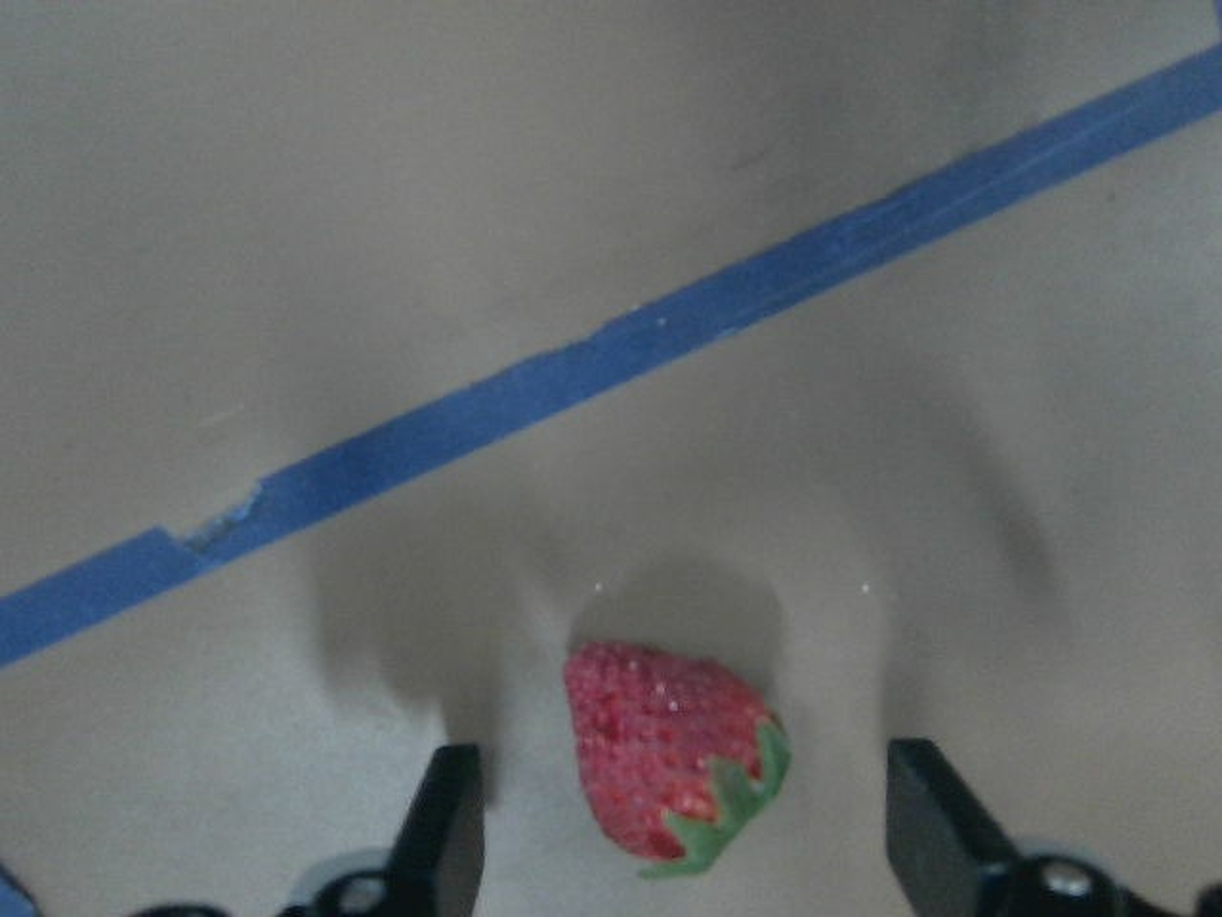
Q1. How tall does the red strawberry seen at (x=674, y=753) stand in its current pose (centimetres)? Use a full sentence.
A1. As it sits, the red strawberry seen at (x=674, y=753) is 2.4 cm tall.

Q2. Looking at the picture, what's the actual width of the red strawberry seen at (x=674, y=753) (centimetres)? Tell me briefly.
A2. The red strawberry seen at (x=674, y=753) is roughly 3.6 cm across.

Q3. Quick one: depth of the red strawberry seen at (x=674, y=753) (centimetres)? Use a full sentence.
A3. Looking through the camera, the red strawberry seen at (x=674, y=753) is about 13.2 cm away.

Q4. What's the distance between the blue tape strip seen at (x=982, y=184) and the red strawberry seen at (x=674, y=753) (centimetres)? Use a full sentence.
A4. The vector from the blue tape strip seen at (x=982, y=184) to the red strawberry seen at (x=674, y=753) has a length of 10.2 cm.

